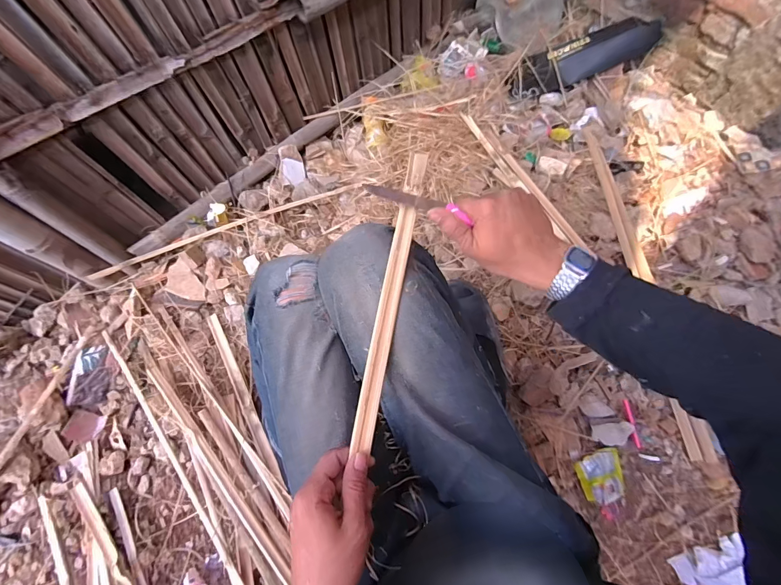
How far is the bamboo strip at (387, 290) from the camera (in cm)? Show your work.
Edge pixels: (418, 153), (359, 453)
Actual size ≈ 32.5 cm
Apparent size = √((418 − 359)² + (453 − 153)²) = 306 px
Focal length ≈ 370 px
Depth = focal length × actual size ÷ apparent size = 370 × 32.5 ÷ 306 = 39.3 cm
